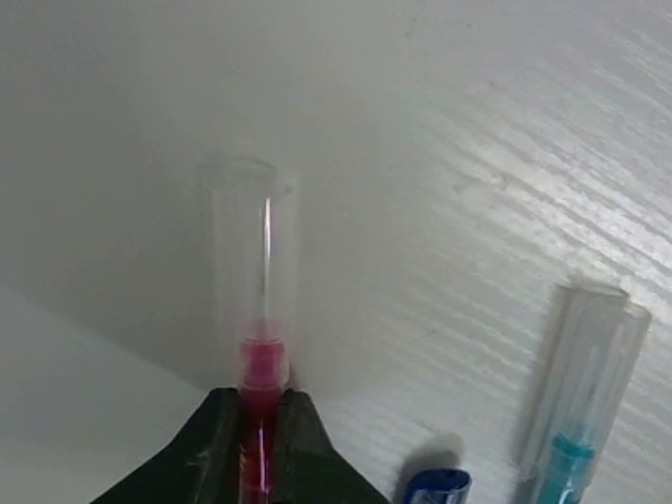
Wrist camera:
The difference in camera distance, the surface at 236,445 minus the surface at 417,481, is -2.7 cm.
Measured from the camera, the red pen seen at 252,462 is 14.2 cm away.
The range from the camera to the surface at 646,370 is 14.3 cm.
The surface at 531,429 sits 14.8 cm from the camera.
